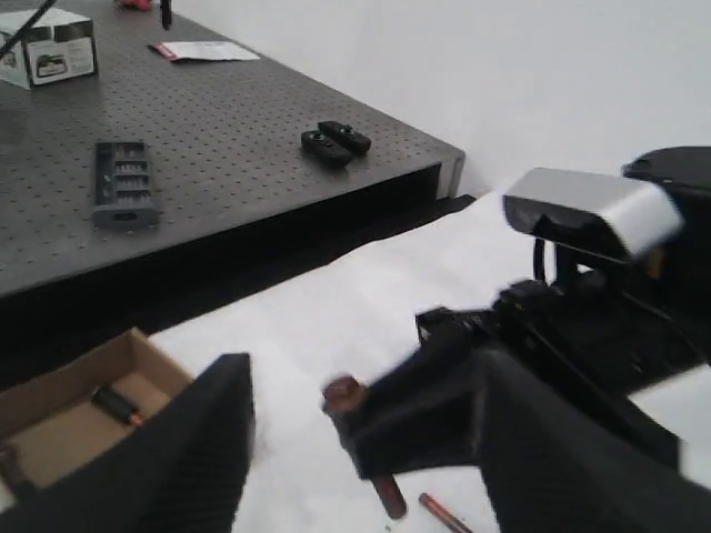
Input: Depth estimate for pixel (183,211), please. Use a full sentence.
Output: Pixel (183,211) lies at roughly 0.65 m from the camera.
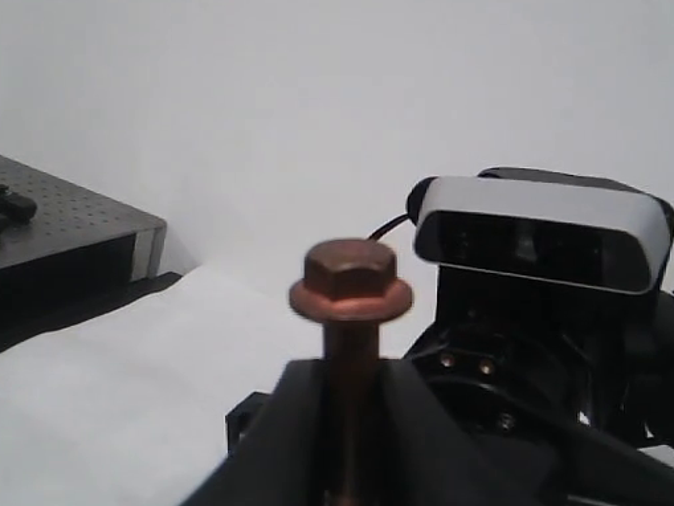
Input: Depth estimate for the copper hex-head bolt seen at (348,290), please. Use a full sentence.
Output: The copper hex-head bolt seen at (348,290) lies at roughly 0.10 m from the camera.
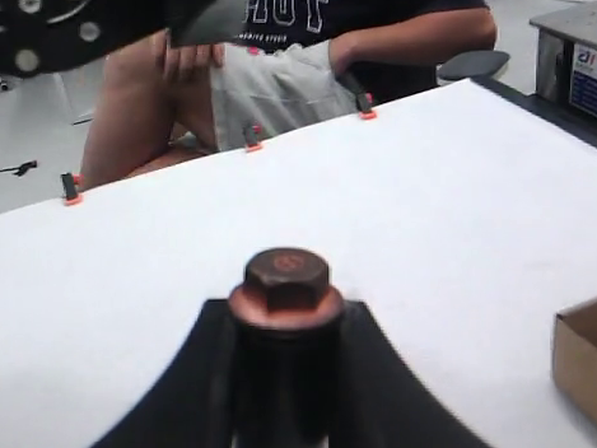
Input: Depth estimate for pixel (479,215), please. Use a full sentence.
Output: Pixel (479,215) lies at roughly 0.51 m from the camera.
